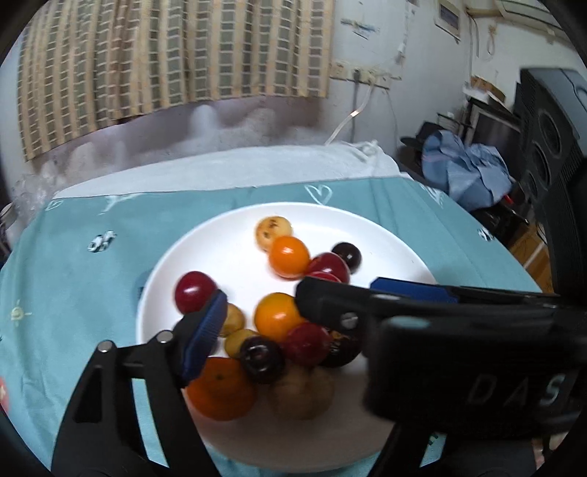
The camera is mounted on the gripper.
Input: Are the camera and the point at column 223, row 337 separated by more than 5 inches? Reply YES or NO.
Output: YES.
Input: Could you estimate how much farther the point at column 458, row 109 is from the camera than the point at column 476, row 171, in inches? Digits only.
Output: 11.8
Input: From this vantage point, how far off is the point at column 226, row 411, in inches? Digits only.
Output: 3.7
Input: Please tell me the depth of the point at column 221, row 65 as seen from the camera. Measure in inches. Digits only.
Output: 23.4
